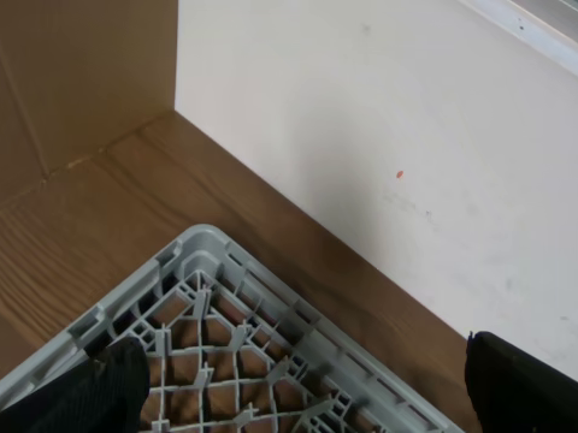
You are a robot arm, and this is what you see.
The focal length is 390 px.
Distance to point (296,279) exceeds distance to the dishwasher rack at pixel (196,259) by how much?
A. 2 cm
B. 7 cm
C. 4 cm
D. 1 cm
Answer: B
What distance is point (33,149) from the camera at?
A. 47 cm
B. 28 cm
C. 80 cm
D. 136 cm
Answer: A
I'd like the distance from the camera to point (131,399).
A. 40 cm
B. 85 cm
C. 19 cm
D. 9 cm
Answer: D
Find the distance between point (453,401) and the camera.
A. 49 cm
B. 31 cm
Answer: A
